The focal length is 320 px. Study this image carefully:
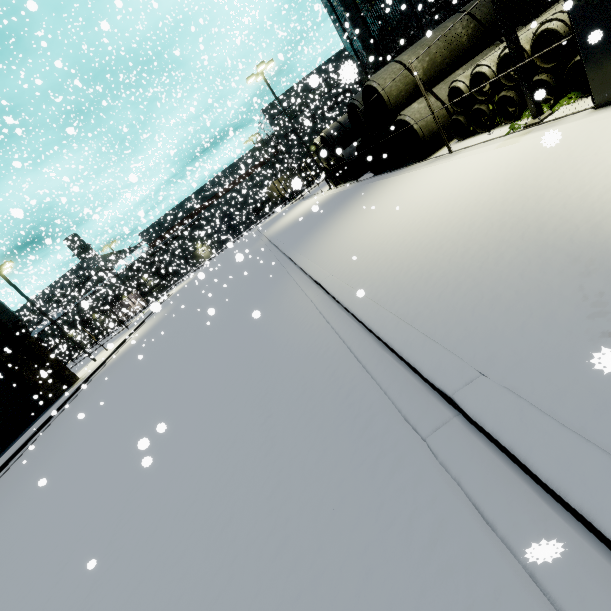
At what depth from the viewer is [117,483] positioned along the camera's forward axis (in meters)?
5.93

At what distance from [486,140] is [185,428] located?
428 inches

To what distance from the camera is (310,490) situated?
318 cm

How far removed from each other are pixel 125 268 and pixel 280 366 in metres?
64.3

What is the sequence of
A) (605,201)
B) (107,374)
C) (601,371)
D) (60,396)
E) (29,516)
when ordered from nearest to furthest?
(601,371), (605,201), (29,516), (107,374), (60,396)

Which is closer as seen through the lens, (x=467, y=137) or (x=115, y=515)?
(x=115, y=515)

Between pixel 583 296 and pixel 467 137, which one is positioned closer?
pixel 583 296

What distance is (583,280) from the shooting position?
2941mm

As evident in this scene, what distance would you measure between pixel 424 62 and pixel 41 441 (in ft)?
73.7

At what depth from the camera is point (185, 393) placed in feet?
25.4

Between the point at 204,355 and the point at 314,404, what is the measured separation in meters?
6.06

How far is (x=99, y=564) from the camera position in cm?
424

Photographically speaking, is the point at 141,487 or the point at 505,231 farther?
the point at 141,487

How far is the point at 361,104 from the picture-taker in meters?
14.5

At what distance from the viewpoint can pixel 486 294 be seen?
3584 mm

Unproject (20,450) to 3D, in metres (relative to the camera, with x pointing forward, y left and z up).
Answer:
(14.61, 13.30, -6.77)

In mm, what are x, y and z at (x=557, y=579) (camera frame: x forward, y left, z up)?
(1677, -1320, -1439)

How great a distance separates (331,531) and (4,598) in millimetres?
6211

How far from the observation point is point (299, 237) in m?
15.1

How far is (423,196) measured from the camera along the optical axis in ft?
27.1

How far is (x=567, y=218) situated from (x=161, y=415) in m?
8.31

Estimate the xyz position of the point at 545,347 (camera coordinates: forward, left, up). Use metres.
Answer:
(2.62, -1.94, -0.34)

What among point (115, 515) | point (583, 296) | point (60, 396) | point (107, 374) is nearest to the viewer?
point (583, 296)
